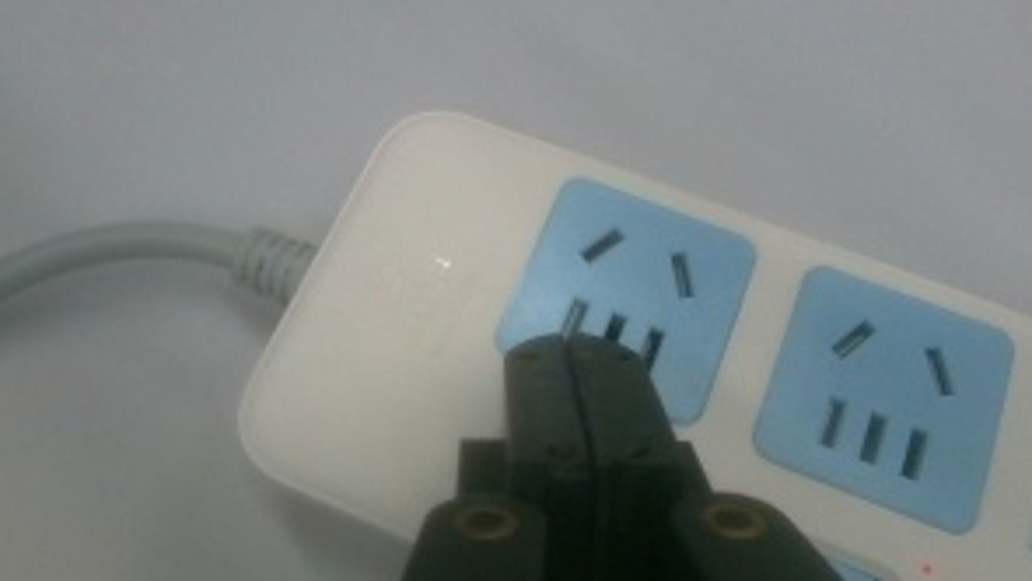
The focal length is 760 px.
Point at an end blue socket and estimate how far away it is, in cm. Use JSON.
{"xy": [634, 285], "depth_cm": 12.3}
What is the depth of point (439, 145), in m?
0.133
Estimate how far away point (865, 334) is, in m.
0.120
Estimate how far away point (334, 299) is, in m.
0.124
